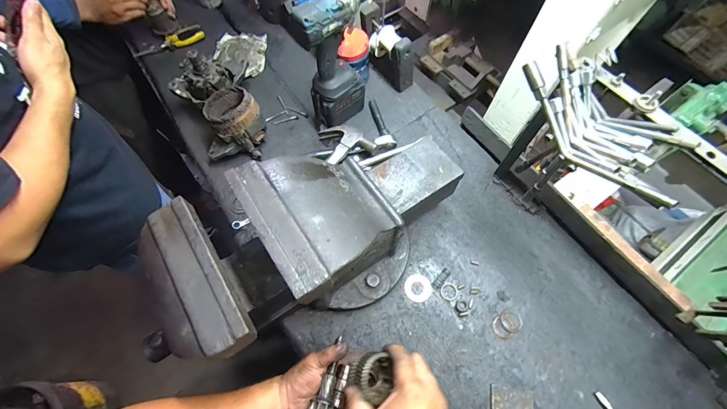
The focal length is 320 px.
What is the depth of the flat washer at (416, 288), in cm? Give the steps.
Opposite edges: (403, 288), (432, 288)
Real size parallel to the image plane ≈ 5.8 cm
Size in the image = 432 − 403 = 29 px
Distance from the camera = focal length × real size / size in the image = 320 × 5.8 / 29 = 64.0 cm
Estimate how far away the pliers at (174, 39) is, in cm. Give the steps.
Opposite edges: (135, 54), (203, 31)
Real size parallel to the image plane ≈ 20.9 cm
Size in the image = √((203 − 135)² + (54 − 31)²) = 72 px
Distance from the camera = focal length × real size / size in the image = 320 × 20.9 / 72 = 92.9 cm
